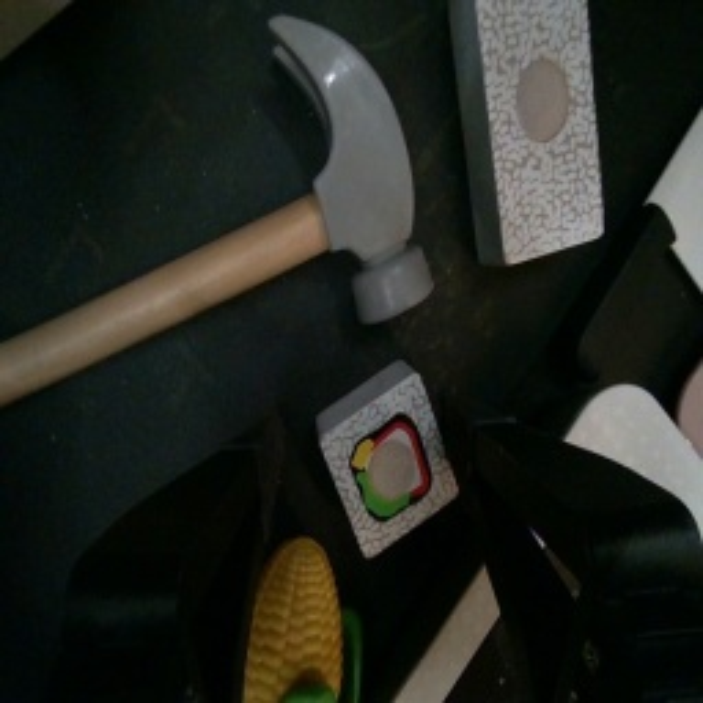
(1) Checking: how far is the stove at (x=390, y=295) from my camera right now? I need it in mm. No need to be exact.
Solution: I'd need a view that shows the stove, and this one doesn't.
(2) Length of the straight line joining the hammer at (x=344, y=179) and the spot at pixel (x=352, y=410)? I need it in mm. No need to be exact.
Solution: Looks like 55 millimeters.
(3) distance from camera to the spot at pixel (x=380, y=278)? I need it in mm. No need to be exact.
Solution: It's 134 millimeters away.
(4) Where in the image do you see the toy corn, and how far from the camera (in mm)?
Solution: (x=286, y=619), 134 millimeters
